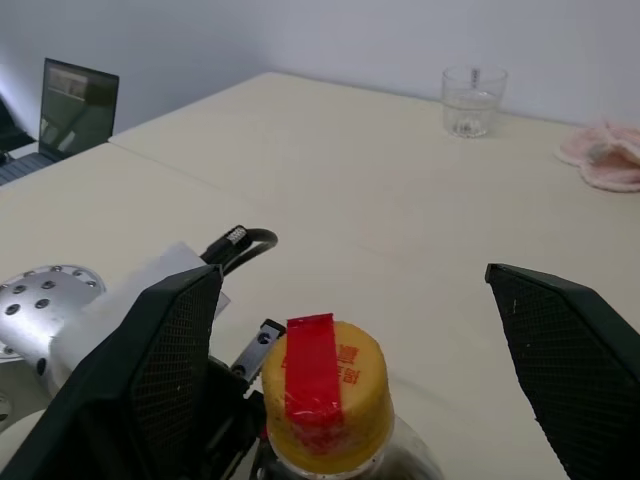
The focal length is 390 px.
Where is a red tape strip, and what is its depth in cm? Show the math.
Location: (312, 380)
Edge pixels: (304, 317), (318, 453)
Apparent size = √((318 − 304)² + (453 − 317)²) = 137 px
Physical size ≈ 3.2 cm
Distance = focal length × physical size / apparent size = 390 × 3.2 / 137 = 9.1 cm
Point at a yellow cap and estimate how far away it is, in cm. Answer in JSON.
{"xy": [367, 409], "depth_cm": 8.6}
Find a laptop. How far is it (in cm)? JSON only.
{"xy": [78, 94], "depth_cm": 88.0}
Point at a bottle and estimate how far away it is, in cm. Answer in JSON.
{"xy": [358, 440], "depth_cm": 8.8}
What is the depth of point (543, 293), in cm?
7.9
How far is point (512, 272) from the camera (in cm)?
9.3
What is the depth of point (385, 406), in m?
0.09
